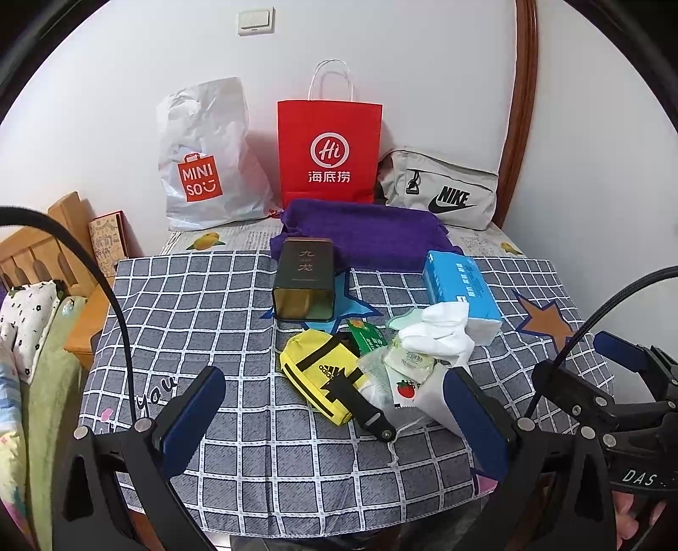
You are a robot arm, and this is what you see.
Operator: The red paper bag at (329, 148) — depth?
A: 0.512 m
B: 0.819 m
Robot: A
Operator: In terms of distance to the camera, which is greater: the grey Nike bag at (441, 187) or the Miniso plastic bag at (208, 157)?
A: the grey Nike bag
B: the Miniso plastic bag
Robot: A
Operator: Distance, the purple towel at (365, 233) to the checked cloth at (204, 305)?
A: 0.348 m
B: 0.188 m
Robot: A
Operator: Camera distance of the dark tin at (303, 284)?
A: 0.078 m
B: 0.323 m
C: 0.038 m
D: 0.158 m
Robot: B
Operator: Which has the lower depth value, the purple towel at (365, 233) or the blue tissue pack at (462, 288)?
A: the blue tissue pack
B: the purple towel
Robot: A
Operator: Point (151, 364) — depth?
A: 0.273 m
B: 0.126 m
C: 1.273 m
D: 0.590 m
Robot: A
